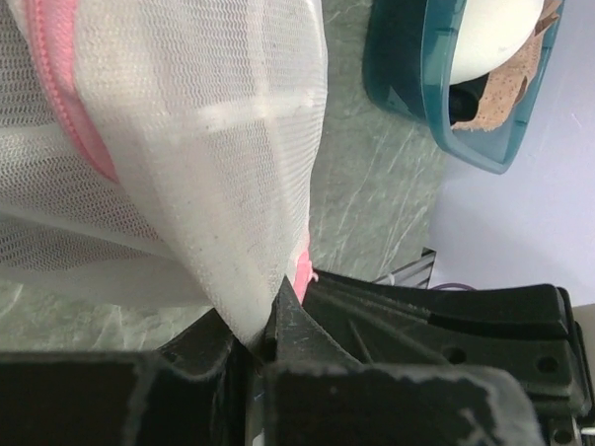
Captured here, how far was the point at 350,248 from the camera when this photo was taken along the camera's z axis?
1.499ft

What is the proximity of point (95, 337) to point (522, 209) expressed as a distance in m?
0.59

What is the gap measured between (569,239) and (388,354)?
1.704 ft

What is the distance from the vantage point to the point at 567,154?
0.58m

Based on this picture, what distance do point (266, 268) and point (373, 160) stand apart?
1.142 feet

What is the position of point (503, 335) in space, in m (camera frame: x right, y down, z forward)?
(0.087, 0.048, 0.181)

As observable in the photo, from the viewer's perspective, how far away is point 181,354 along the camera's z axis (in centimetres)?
7.6

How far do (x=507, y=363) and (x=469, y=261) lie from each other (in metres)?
0.54

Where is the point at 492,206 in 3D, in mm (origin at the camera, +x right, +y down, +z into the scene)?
(290, -24, 640)

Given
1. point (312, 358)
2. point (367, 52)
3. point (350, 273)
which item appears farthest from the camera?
point (350, 273)

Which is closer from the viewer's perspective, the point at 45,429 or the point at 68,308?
the point at 45,429

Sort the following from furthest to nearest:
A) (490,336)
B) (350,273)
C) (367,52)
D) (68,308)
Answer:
(350,273), (367,52), (68,308), (490,336)

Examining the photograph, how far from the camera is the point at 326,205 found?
391mm

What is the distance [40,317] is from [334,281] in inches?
5.74

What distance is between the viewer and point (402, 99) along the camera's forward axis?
373 millimetres

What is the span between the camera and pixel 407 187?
53.6 cm

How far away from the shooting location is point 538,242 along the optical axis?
2.000 ft

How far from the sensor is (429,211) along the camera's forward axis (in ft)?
2.08

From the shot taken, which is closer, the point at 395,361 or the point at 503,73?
the point at 395,361

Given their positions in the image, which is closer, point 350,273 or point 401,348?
point 401,348

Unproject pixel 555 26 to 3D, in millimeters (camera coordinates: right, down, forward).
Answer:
(331, -253, 555)

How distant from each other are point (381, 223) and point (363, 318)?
329 millimetres

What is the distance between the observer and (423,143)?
1.755 feet
